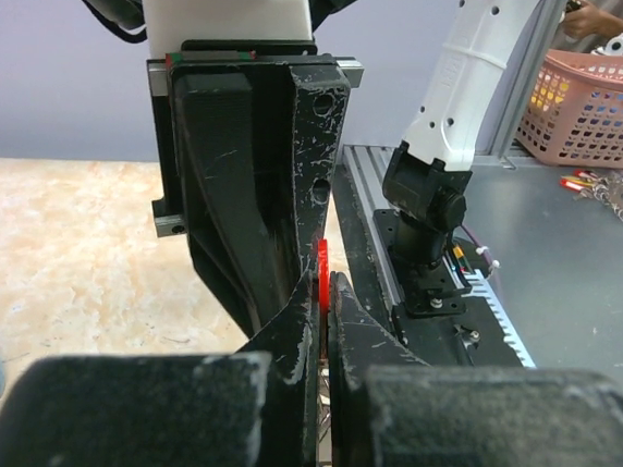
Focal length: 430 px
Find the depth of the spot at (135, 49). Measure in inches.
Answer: 25.5in
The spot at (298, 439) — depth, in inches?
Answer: 2.2in
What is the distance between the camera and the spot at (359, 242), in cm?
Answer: 58.5cm
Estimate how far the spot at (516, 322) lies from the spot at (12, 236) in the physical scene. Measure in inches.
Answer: 23.8in
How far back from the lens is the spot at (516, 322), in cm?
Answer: 47.0cm
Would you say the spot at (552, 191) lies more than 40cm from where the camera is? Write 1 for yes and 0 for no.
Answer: 1
